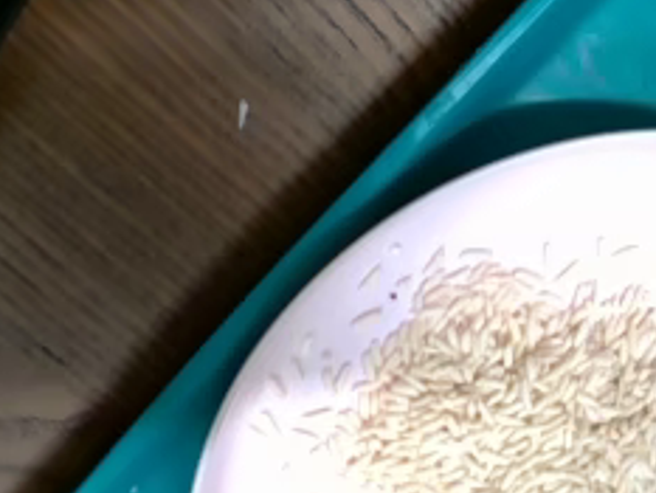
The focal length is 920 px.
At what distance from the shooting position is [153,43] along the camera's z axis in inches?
7.19

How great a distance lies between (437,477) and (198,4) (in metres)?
0.118

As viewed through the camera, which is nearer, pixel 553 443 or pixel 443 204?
pixel 443 204

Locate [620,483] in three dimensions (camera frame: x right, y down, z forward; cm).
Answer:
(6.7, 5.5, 22.0)

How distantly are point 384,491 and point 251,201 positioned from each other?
74 millimetres

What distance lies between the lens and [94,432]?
0.680 feet

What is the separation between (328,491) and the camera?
0.213 metres

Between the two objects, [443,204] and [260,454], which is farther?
[260,454]

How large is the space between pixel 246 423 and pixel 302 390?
14mm

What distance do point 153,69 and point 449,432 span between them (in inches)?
4.08

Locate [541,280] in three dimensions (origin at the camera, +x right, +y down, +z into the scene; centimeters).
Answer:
(4.6, 0.7, 20.3)

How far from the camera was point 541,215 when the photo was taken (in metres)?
0.199

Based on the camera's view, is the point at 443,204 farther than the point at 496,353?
No

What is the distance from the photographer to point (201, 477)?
19.0cm

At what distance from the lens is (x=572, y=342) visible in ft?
0.683

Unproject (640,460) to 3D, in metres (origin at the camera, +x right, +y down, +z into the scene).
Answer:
(0.072, 0.049, 0.219)

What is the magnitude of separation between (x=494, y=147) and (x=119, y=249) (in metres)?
0.082

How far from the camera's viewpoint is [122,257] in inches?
7.70

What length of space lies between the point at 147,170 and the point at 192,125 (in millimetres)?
14

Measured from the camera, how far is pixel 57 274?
0.194m

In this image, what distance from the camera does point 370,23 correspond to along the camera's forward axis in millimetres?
188
